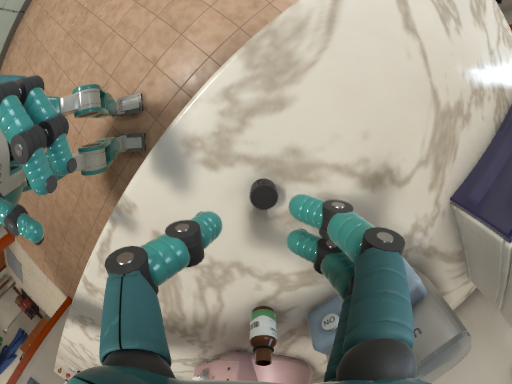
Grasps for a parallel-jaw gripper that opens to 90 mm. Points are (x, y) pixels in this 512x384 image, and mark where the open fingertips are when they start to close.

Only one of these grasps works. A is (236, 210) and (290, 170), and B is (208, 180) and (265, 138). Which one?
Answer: A

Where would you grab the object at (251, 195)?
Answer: [[236, 192], [290, 190]]

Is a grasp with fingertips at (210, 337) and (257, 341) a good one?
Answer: No

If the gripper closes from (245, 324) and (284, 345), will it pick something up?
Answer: Yes

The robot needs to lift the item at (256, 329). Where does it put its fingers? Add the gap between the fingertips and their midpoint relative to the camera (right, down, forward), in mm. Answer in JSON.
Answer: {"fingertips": [[239, 336], [287, 336]], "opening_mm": 51, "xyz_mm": [8, 152, 192]}

